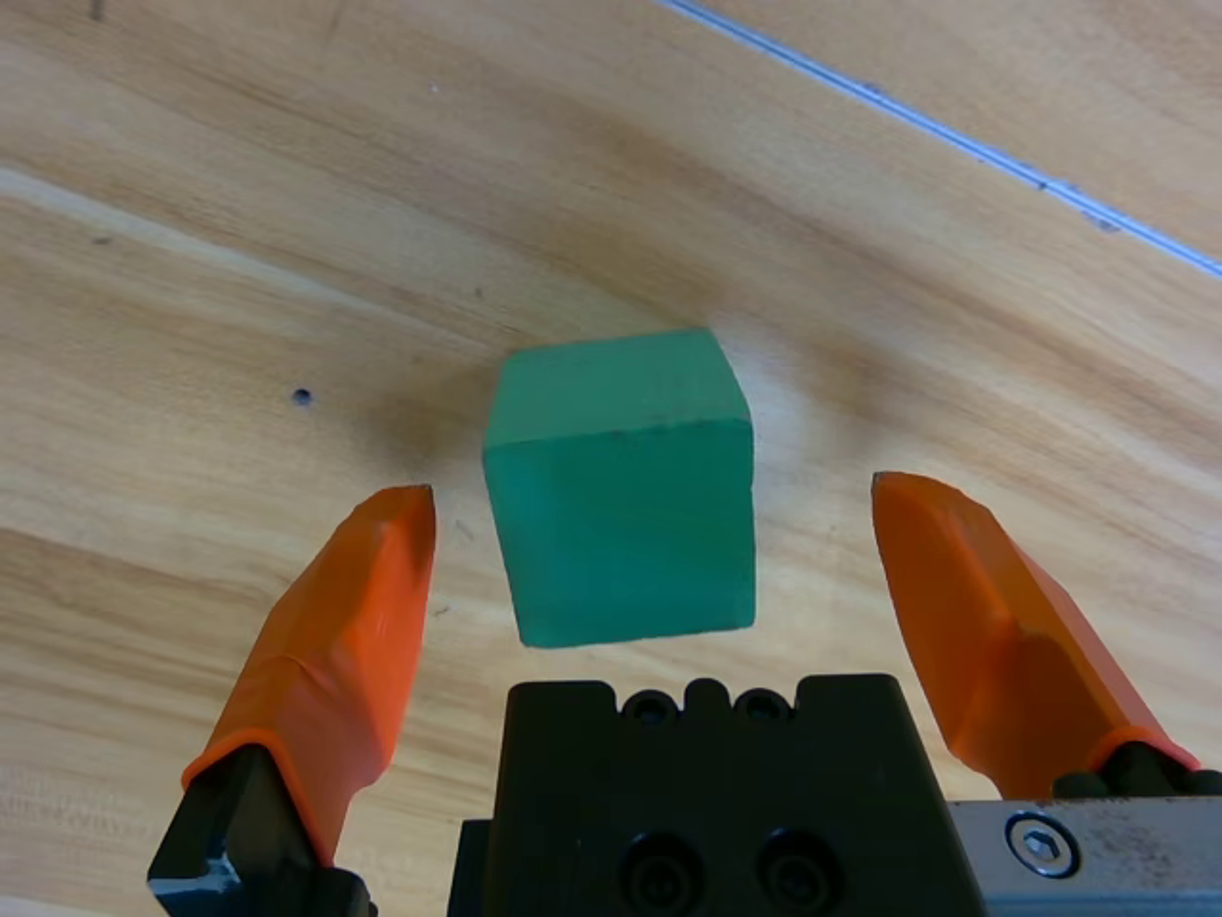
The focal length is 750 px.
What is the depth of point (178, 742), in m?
0.194
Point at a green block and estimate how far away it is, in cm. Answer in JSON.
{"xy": [617, 449], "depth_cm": 11.1}
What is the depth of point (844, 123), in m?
0.127
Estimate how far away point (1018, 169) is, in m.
0.131
